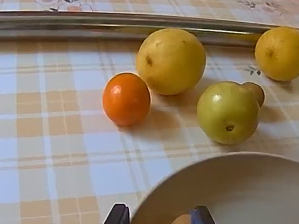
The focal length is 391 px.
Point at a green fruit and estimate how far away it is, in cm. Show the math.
Location: (228, 113)
Edge pixels: (196, 111), (258, 114)
Size in pixels = sqrt((258 - 196)**2 + (114 - 111)**2) = 62 px
Real size ~ 4.6 cm
Distance from the camera = focal length * real size / size in pixels = 391 * 4.6 / 62 = 29.0 cm
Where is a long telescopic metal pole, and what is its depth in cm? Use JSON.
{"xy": [71, 27], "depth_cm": 34.7}
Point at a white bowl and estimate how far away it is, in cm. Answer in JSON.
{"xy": [246, 173], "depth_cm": 25.7}
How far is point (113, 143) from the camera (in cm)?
28.1
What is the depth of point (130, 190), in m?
0.254
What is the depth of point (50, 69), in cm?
32.8
